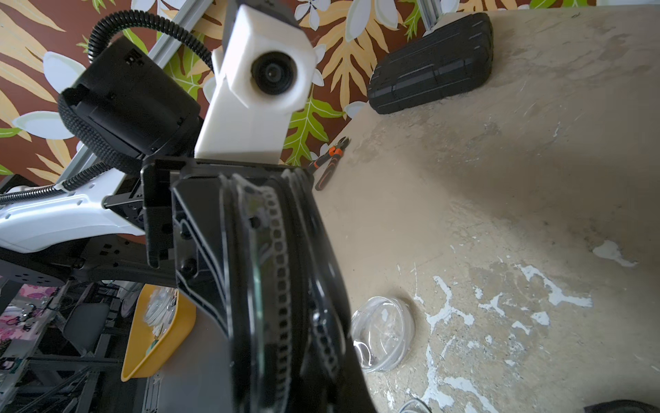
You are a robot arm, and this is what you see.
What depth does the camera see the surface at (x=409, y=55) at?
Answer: 51.7 centimetres
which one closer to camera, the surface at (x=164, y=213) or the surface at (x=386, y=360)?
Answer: the surface at (x=164, y=213)
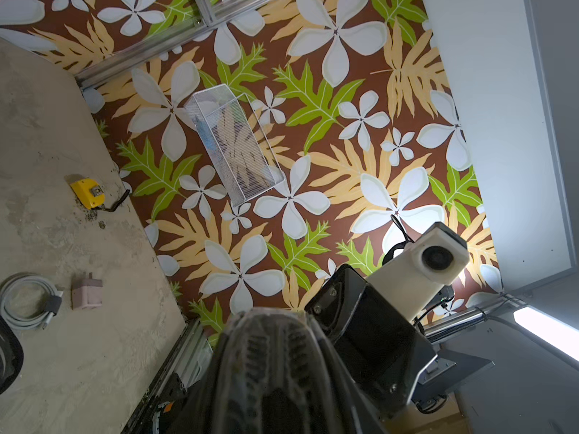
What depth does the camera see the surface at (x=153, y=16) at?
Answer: 56.8 centimetres
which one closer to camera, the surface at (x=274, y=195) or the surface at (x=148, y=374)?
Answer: the surface at (x=148, y=374)
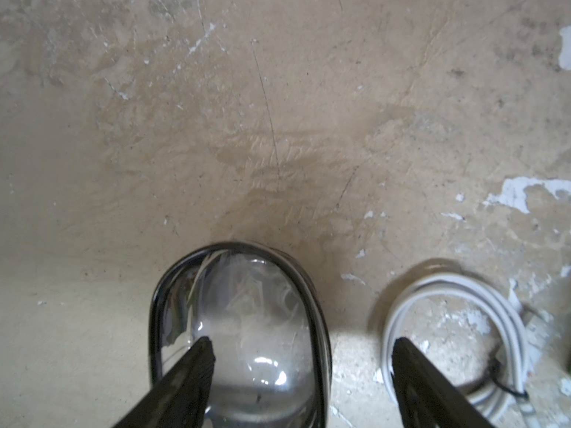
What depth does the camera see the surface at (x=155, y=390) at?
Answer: 7.1 centimetres
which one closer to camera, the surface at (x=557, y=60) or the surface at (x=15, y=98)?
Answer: the surface at (x=557, y=60)
